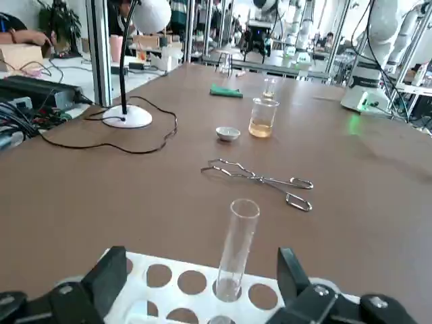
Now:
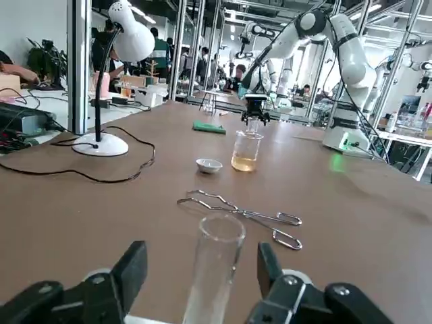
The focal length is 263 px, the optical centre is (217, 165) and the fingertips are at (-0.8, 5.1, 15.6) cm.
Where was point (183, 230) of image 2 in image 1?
[207, 196]
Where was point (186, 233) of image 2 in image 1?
[209, 199]
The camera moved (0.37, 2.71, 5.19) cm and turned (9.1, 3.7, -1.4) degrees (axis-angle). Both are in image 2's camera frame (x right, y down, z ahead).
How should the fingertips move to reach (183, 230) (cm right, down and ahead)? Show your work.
In image 1: (207, 196)
Lens distortion: small
With the camera's turn undone = (207, 196) rotated by (-9.1, -3.7, 1.4) degrees = (188, 239)
Shift in y = 239 - 230 = 9 px, too small to triangulate
Depth: about 40.9 cm
Right of the camera = (x - centre x) * depth / focal length = (183 - 217) * 40.9 / 263 = -5.3 cm
Down from the camera = (y - centre y) * depth / focal length = (230 - 165) * 40.9 / 263 = 10.1 cm
From the fingertips = (right, down, depth) - fingertips = (-5.3, 10.1, 40.9) - (-0.8, 5.1, 15.6) = (-4.5, 5.0, 25.3) cm
If I closed now, would that point be between the fingertips? no
